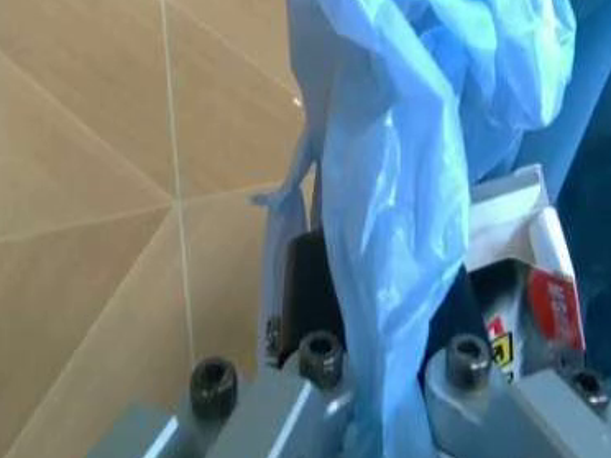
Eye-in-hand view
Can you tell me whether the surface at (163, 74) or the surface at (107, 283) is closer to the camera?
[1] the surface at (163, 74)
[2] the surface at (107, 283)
2
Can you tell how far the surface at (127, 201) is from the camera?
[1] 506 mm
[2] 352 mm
1
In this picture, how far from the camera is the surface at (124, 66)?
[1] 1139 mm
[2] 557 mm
2
